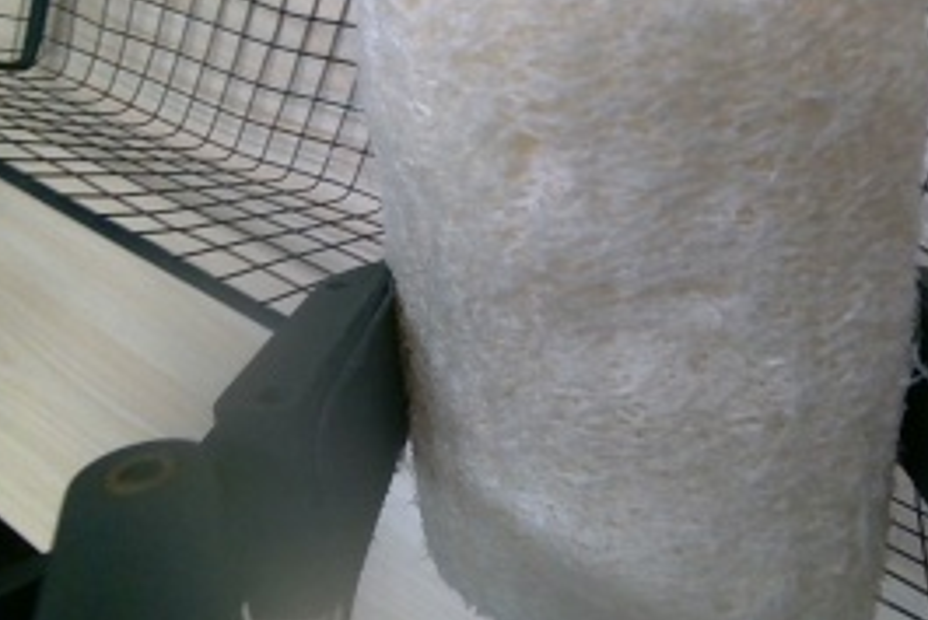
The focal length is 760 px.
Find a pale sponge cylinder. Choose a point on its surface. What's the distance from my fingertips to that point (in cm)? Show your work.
Where the fingertips would meet: at (633, 310), depth ≈ 11.2 cm
Pale sponge cylinder: at (649, 47), depth ≈ 5.4 cm
Forward = object depth - fingertip depth = 5.4 - 11.2 = -5.8 cm
Right of the fingertips ≈ -0.3 cm
Down from the fingertips ≈ -2.2 cm
Total distance = √(forward² + right² + down²) = √((-5.8)² + (-0.3)² + (-2.2)²) = 6.2 cm
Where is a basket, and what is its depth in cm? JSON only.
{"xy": [96, 29], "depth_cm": 28.7}
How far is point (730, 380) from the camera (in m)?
0.063
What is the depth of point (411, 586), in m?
0.251
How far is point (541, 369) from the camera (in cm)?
6.5
